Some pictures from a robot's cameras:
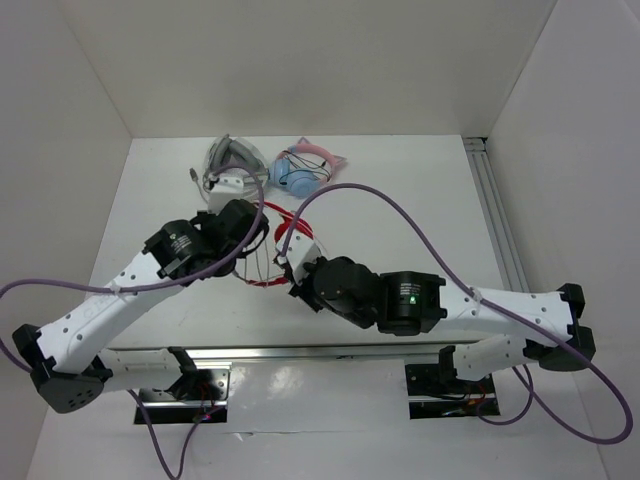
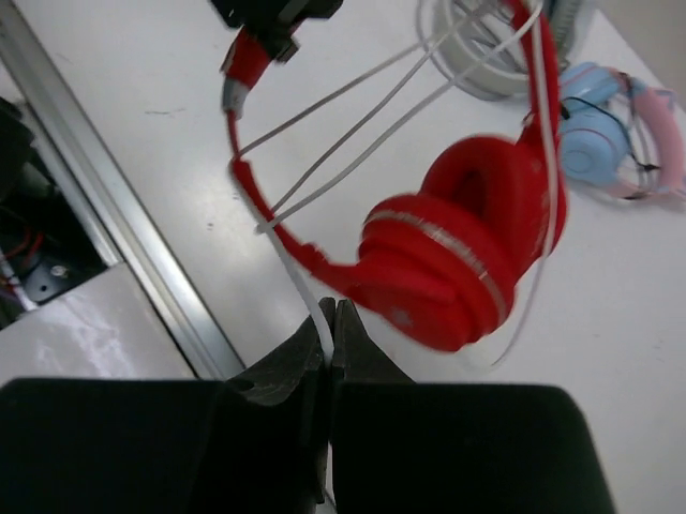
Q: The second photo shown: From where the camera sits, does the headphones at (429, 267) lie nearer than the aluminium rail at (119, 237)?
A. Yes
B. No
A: A
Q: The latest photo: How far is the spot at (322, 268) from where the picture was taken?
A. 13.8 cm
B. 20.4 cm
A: B
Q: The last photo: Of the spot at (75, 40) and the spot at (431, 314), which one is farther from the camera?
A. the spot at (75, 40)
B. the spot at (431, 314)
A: A
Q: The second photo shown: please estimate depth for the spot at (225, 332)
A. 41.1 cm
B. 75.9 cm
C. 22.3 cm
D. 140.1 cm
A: A
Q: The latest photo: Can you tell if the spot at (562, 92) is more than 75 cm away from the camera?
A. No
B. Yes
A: A
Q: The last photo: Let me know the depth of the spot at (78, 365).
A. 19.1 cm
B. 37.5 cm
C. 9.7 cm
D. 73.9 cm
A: B
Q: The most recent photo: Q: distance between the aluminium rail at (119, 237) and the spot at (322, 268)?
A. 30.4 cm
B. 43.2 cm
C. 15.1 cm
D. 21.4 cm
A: A
